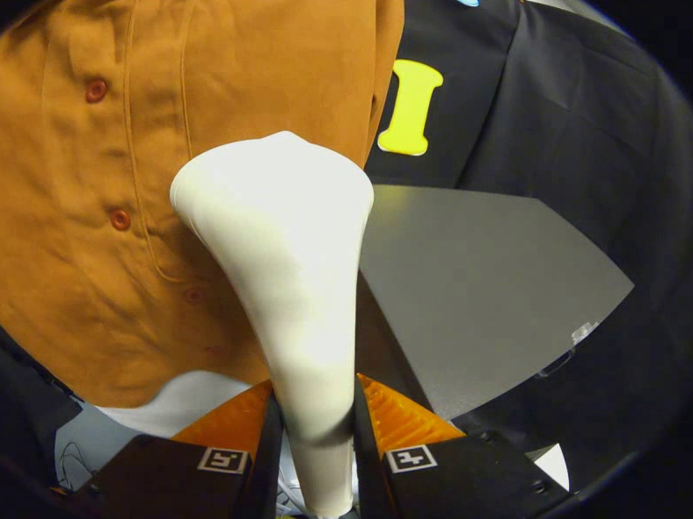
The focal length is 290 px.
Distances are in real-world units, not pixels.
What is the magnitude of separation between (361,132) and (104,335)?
0.27 m

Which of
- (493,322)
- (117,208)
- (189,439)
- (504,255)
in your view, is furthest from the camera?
(504,255)

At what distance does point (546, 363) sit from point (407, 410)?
0.523ft

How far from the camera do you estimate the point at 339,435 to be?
104mm

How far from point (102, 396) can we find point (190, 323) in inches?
7.69

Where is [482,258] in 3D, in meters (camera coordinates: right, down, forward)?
(0.142, -0.001, 0.277)

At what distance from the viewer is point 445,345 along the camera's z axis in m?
0.18

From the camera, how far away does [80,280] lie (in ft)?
0.46

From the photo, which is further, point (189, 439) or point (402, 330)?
point (402, 330)

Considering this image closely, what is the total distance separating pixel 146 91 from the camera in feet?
0.32

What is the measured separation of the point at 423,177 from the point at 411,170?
6.8 centimetres

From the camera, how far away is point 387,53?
148 millimetres

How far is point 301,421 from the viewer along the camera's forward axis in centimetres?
10.2

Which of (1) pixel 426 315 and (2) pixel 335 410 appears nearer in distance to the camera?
(2) pixel 335 410

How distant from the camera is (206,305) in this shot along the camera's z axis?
19.1 cm

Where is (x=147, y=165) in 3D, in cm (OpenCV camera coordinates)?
(-11.0, -6.1, 12.5)

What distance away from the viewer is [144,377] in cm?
21.4
